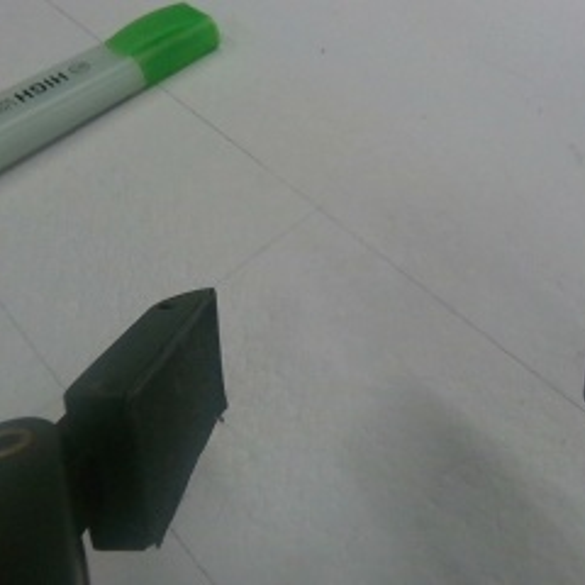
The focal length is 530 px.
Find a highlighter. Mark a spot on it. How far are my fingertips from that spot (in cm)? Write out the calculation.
Where the fingertips would meet: at (399, 322), depth ≈ 11.2 cm
Highlighter: at (62, 93), depth ≈ 18.7 cm
Ahead = object depth - fingertip depth = 18.7 - 11.2 = 7.5 cm
Right of the fingertips ≈ -11.4 cm
Down from the fingertips ≈ -7.7 cm
Straight-line distance = sqrt(ahead^2 + right^2 + down^2) = sqrt(7.5^2 + (-11.4)^2 + (-7.7)^2) = 15.7 cm
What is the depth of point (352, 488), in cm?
12.9
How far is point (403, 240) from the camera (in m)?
0.171
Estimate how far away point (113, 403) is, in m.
0.064
